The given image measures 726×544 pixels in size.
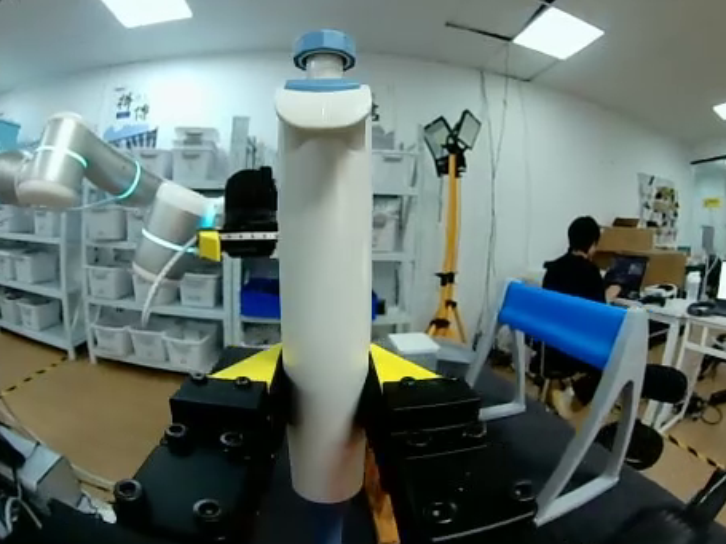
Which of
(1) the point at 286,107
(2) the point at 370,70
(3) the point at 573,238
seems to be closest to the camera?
(1) the point at 286,107

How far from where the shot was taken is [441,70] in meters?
2.549

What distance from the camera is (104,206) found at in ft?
5.617

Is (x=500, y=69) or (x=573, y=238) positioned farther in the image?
(x=500, y=69)

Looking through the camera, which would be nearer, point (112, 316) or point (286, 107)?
point (286, 107)

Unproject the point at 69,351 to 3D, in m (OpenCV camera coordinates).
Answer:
(-2.216, 0.730, 1.818)

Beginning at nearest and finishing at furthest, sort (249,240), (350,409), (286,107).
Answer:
(286,107)
(350,409)
(249,240)

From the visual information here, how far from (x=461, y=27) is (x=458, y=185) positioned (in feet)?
4.207

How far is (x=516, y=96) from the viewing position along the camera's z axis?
2690mm

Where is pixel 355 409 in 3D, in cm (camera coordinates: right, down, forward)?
(-0.2, 3.9, 9.1)

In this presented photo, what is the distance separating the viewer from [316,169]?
0.074 meters

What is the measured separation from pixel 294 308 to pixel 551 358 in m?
1.962

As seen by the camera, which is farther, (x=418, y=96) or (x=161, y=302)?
(x=418, y=96)

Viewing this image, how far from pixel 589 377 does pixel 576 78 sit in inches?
107.26

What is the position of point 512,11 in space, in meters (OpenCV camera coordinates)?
(1.125, -1.736, 1.653)

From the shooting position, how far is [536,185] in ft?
9.251

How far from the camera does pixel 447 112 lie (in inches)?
102.44

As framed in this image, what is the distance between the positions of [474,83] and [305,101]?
3208 mm

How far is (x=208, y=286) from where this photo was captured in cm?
202.2

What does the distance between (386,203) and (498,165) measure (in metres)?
1.407

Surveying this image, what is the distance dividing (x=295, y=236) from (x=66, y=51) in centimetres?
355.4

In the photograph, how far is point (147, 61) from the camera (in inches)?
83.80

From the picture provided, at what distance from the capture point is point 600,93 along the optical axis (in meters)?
2.615
